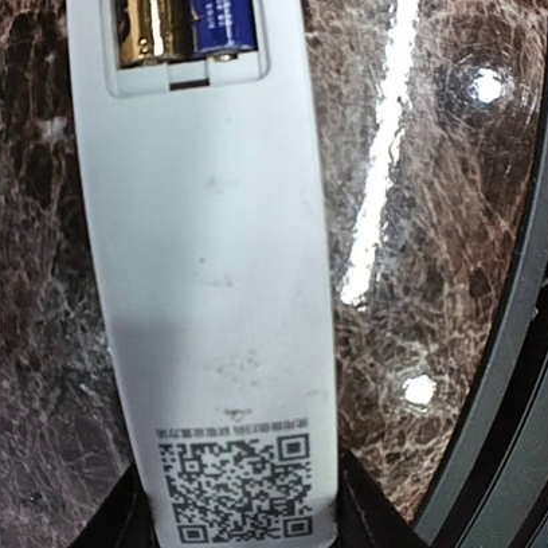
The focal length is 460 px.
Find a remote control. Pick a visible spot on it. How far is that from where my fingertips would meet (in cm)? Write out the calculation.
Where the fingertips would meet: at (245, 471), depth: about 9.2 cm
Remote control: at (199, 239), depth: about 6.6 cm
Ahead = object depth - fingertip depth = 6.6 - 9.2 = -2.6 cm
Right of the fingertips: about -0.7 cm
Down from the fingertips: about -5.2 cm
Distance = sqrt(ahead^2 + right^2 + down^2) = sqrt((-2.6)^2 + (-0.7)^2 + (-5.2)^2) = 5.9 cm
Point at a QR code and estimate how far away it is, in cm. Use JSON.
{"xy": [238, 489], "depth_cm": 7.1}
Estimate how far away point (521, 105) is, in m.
0.082
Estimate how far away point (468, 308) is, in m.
0.088
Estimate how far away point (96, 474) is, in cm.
9.6
